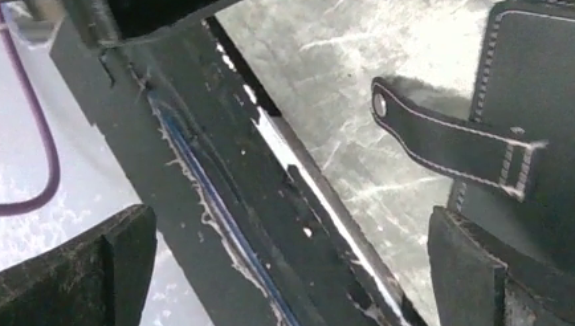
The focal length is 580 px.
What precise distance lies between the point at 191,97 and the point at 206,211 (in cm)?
6.3

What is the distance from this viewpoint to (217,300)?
0.331 meters

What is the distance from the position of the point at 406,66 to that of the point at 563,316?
0.173 m

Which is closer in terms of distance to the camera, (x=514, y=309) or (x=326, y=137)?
(x=514, y=309)

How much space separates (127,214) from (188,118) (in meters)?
0.192

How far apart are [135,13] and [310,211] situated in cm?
15.1

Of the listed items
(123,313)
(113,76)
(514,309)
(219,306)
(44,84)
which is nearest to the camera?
(514,309)

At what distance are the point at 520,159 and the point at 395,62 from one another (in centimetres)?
7.1

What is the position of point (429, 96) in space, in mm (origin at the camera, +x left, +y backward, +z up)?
(-58, -230, 27)

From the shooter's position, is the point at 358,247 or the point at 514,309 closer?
the point at 514,309

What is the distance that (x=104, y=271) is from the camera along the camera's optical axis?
0.375ft

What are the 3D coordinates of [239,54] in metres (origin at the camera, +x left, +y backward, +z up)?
(0.025, -0.295, 0.055)

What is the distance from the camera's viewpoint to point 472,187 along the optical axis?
0.669ft

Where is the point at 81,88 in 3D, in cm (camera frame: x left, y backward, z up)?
(13.4, -38.0, 4.9)

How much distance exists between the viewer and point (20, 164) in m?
0.457

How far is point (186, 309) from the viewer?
354 mm

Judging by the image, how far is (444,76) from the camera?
0.734ft

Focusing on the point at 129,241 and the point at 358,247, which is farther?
the point at 358,247

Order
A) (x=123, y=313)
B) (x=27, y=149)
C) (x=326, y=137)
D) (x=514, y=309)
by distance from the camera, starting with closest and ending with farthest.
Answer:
(x=514, y=309), (x=123, y=313), (x=326, y=137), (x=27, y=149)

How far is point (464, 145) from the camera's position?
0.200 metres

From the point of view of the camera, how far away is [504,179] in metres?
0.193

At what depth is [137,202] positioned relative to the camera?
1.196 feet
